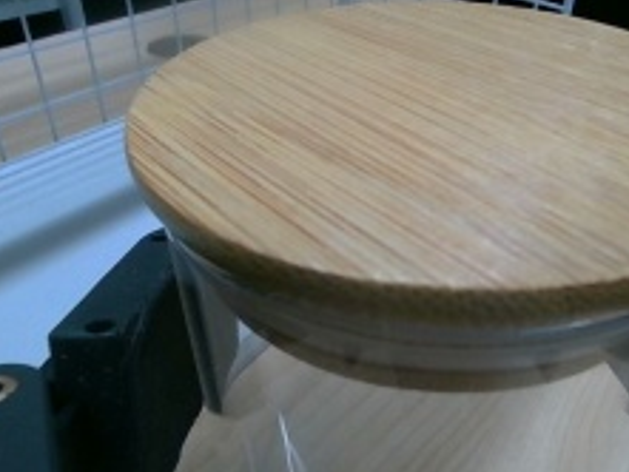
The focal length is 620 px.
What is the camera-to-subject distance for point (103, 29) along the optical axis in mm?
472

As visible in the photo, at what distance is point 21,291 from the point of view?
0.697 feet

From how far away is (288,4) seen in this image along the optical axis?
0.553 metres

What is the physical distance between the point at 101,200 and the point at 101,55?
8.46 inches

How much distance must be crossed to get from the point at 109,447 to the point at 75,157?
23.5 centimetres

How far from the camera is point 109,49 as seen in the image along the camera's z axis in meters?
0.441

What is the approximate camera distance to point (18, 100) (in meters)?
0.373

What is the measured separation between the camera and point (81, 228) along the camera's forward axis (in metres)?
0.240

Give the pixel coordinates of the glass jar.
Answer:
(422, 450)

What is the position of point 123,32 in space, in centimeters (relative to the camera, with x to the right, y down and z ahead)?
(-14.2, -15.3, 47.0)

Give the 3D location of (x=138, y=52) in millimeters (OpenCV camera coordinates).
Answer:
(-120, -126, 429)

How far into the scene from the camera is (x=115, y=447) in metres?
0.072

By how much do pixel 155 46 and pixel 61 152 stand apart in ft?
0.615

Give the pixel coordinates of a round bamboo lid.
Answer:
(453, 152)

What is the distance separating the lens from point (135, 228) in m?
0.240
